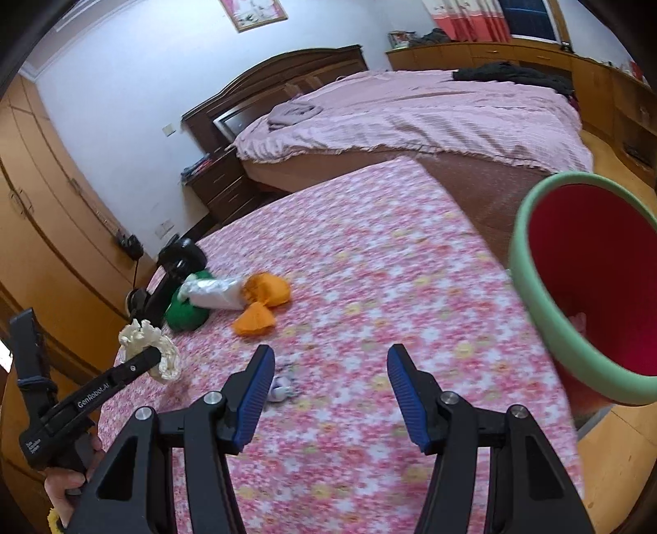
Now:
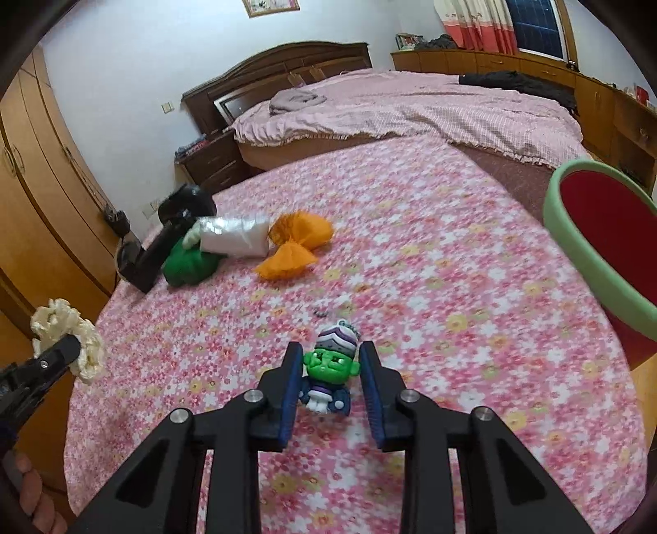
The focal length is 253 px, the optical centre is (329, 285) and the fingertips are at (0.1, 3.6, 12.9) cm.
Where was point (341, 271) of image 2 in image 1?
[296, 330]
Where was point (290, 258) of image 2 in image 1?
[255, 319]
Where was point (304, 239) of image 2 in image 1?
[266, 300]
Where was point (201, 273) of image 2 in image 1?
[195, 322]
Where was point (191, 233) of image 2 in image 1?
[182, 289]
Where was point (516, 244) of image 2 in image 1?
[459, 298]
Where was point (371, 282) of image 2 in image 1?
[317, 342]
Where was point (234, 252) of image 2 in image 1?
[218, 307]
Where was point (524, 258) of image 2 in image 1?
[465, 315]
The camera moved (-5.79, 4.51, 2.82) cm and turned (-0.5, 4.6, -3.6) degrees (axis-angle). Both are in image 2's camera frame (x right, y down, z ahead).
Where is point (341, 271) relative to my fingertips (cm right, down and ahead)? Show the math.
In image 1: (296, 330)
Lens distortion: small
With the camera's turn undone = (296, 330) rotated by (0.5, -4.6, 3.6) degrees = (272, 326)
Parallax in x = 272 - 341 = -69 px
Pixels from centre = 272 - 329 = -57 px
Depth = (focal length * move right - pixels from centre * move ahead) / parallax = (253 * (-5.79) - (-57) * 2.82) / (-69) = (-1464.87 - (-160.74)) / (-69) = -1304.13 / (-69) = 18.9 cm
Right of the camera = (x - centre x) * depth / focal length = (341 - 329) * 18.9 / 253 = 0.9 cm
Down from the camera = (y - centre y) * depth / focal length = (271 - 285) * 18.9 / 253 = -1.0 cm
From the fingertips = (right, down, depth) - fingertips = (0.9, -1.0, 18.9) - (0.1, 3.6, 12.9) = (0.8, -4.6, 6.0) cm
If I closed now, would that point be between the fingertips? no
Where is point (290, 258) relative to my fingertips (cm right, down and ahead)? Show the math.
In image 1: (255, 319)
Lens distortion: small
With the camera's turn undone = (255, 319) rotated by (0.5, -4.6, 3.6) degrees = (230, 312)
Parallax in x = 230 - 290 = -60 px
Pixels from centre = 230 - 329 = -99 px
Depth = (focal length * move right - pixels from centre * move ahead) / parallax = (253 * (-5.79) - (-99) * 2.82) / (-60) = (-1464.87 - (-279.18)) / (-60) = -1185.69 / (-60) = 19.8 cm
Right of the camera = (x - centre x) * depth / focal length = (290 - 329) * 19.8 / 253 = -3.1 cm
Down from the camera = (y - centre y) * depth / focal length = (258 - 285) * 19.8 / 253 = -2.1 cm
From the fingertips = (right, down, depth) - fingertips = (-3.1, -2.1, 19.8) - (0.1, 3.6, 12.9) = (-3.2, -5.7, 6.9) cm
If I closed now, would that point be between the fingertips? no
